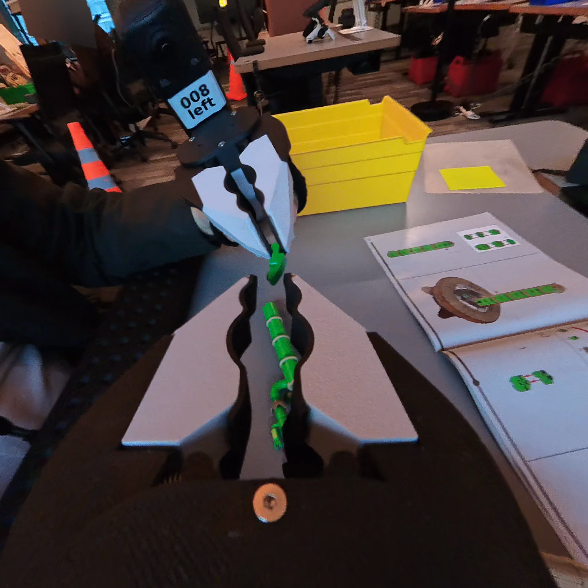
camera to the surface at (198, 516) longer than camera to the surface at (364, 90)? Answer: no
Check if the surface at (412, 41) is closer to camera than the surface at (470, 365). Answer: no
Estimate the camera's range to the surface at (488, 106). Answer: ~2918 millimeters
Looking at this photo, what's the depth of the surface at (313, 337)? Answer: ~94 millimeters
